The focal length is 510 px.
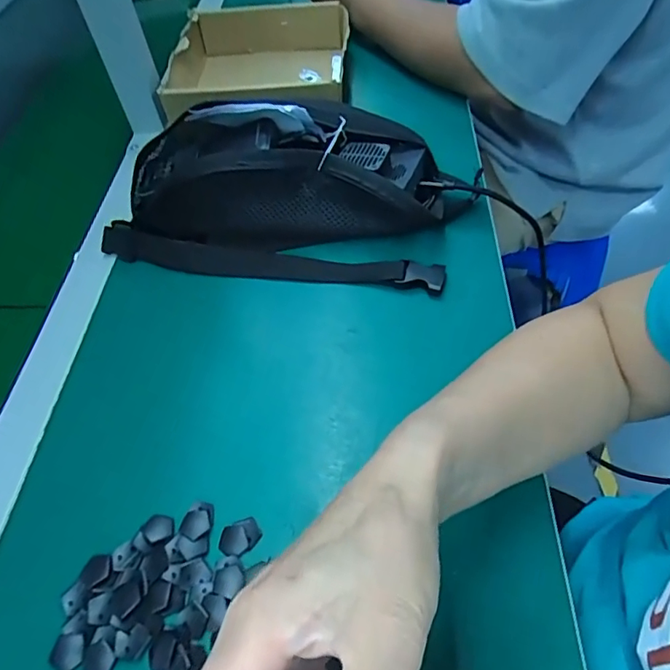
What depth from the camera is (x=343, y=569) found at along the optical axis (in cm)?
16.5

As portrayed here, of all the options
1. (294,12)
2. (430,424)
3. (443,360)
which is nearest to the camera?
(430,424)

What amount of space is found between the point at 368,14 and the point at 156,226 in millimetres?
415

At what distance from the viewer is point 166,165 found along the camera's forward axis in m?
0.457

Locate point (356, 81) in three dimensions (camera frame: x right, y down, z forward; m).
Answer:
(0.028, -0.333, 0.662)

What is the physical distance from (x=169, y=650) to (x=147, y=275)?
0.296 m

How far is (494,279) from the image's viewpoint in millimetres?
426

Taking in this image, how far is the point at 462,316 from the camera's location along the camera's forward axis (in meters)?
0.408

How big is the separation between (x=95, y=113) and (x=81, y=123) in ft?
0.065

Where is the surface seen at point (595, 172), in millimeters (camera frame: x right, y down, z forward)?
(364, -226, 706)

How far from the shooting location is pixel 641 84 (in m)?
0.642

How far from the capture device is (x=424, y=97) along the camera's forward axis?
59.5 centimetres

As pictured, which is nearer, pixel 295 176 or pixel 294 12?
pixel 295 176

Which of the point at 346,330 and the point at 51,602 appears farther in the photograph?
the point at 346,330

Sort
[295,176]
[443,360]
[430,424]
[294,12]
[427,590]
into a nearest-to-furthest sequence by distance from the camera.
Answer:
[427,590] → [430,424] → [443,360] → [295,176] → [294,12]

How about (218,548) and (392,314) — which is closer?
(218,548)

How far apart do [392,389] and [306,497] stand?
0.101 metres

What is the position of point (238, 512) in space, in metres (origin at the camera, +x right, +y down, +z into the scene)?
(-0.061, 0.113, 0.321)

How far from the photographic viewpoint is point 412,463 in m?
0.199

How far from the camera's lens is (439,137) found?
566mm

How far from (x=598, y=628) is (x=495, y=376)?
179 mm

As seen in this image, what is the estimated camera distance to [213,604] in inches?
11.35

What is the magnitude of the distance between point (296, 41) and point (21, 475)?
621mm
